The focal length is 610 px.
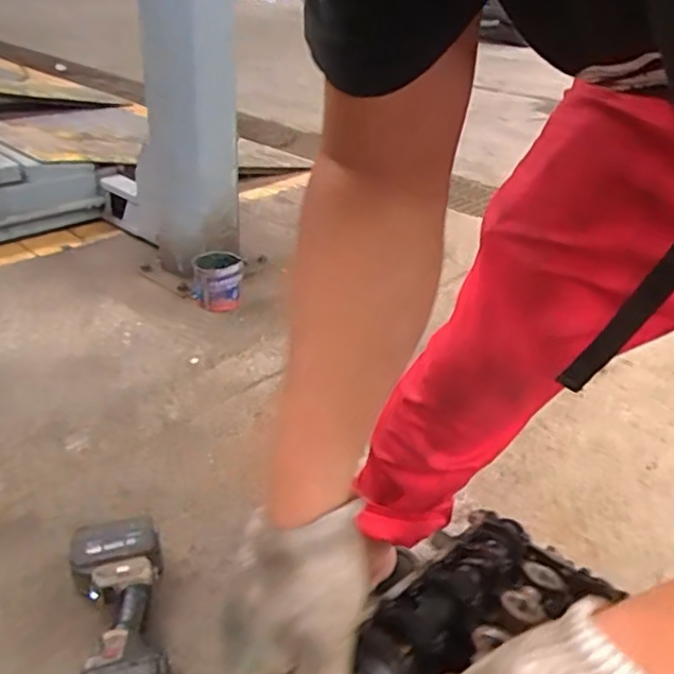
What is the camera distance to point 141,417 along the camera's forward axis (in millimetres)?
1233

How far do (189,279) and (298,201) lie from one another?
67.9 centimetres

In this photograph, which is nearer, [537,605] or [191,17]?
[537,605]

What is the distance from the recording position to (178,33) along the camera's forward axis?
4.397 ft

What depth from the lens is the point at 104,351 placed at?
1381 millimetres

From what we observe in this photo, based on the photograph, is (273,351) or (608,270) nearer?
(608,270)

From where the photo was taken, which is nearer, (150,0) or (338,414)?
(338,414)

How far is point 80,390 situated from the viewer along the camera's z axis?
126.1 cm

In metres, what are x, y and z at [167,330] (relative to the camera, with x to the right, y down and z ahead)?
(-0.407, -0.015, 1.476)

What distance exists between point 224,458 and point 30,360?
529 mm

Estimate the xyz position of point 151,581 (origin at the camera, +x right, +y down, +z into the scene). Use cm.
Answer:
(-27.0, 35.5, 89.5)

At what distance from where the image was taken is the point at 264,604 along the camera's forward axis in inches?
12.82

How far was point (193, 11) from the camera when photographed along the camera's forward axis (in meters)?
1.34

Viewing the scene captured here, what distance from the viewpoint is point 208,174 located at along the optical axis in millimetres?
1569

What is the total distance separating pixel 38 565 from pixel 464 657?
79.0 cm

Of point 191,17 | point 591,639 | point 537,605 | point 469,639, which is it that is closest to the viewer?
point 591,639

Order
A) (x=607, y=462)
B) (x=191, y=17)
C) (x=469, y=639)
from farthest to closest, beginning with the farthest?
1. (x=191, y=17)
2. (x=607, y=462)
3. (x=469, y=639)

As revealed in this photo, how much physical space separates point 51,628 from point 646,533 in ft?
3.19

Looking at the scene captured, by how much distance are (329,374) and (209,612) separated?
2.313 ft

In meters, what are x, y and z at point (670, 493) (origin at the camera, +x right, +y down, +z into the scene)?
(0.639, 0.299, 1.150)

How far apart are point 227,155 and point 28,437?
827 millimetres

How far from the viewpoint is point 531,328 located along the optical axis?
21.22 inches

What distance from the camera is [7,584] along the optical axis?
3.108ft
